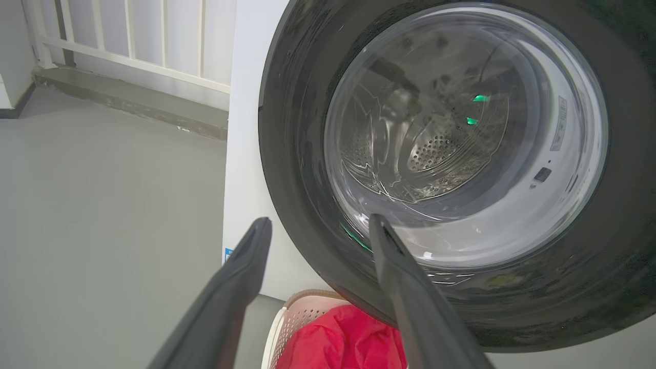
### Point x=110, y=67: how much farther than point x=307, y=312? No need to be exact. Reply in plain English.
Roughly 0.63 m farther from the camera.

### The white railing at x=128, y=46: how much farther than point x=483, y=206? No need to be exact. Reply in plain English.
Roughly 0.57 m farther from the camera.

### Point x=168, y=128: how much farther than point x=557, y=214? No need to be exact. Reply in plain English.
Roughly 0.69 m farther from the camera.

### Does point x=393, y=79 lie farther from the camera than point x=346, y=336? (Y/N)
N

